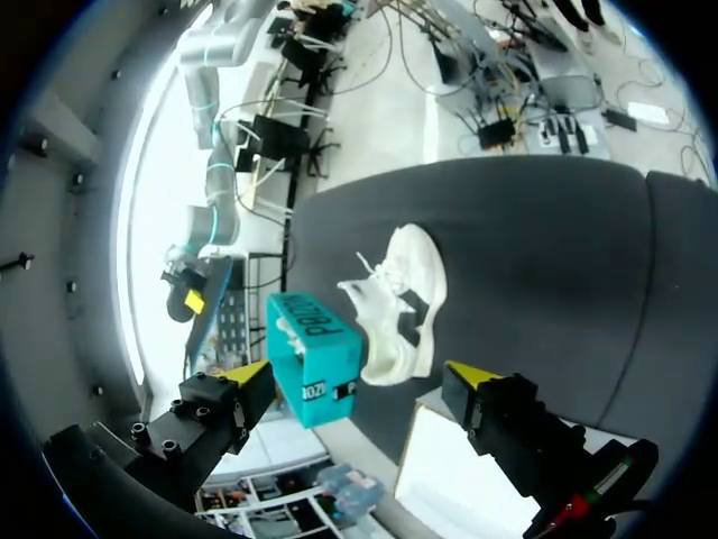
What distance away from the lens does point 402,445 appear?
0.459m

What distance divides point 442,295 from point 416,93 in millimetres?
1700

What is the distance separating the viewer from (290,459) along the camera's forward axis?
2.235 meters

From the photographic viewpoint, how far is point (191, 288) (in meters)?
0.356

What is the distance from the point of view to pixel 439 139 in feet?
3.827

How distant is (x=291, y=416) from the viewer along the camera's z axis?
3.023 meters

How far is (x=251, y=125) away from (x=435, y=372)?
7.994ft

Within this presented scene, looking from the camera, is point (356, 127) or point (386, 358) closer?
point (386, 358)

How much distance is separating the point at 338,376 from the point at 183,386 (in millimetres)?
554

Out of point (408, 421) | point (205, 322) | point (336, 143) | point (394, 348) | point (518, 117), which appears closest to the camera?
point (205, 322)

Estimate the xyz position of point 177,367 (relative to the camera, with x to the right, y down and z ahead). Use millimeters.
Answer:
(-2789, 1393, 2616)

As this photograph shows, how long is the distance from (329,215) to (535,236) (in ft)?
2.025

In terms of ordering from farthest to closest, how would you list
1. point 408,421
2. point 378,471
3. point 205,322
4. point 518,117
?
1. point 378,471
2. point 518,117
3. point 408,421
4. point 205,322

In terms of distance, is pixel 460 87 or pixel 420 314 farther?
pixel 460 87

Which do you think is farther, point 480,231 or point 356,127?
point 356,127

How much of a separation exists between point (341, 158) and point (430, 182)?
80.87 inches

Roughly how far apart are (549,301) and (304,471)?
3.315 meters

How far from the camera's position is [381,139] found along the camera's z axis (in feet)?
5.518

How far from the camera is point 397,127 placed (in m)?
1.528

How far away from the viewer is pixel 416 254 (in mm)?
381

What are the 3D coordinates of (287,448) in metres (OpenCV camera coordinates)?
(-0.967, 2.280, 2.425)

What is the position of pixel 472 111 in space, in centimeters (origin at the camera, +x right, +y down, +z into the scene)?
(53.2, -78.2, 83.3)

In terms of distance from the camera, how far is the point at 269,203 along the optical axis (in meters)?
2.583
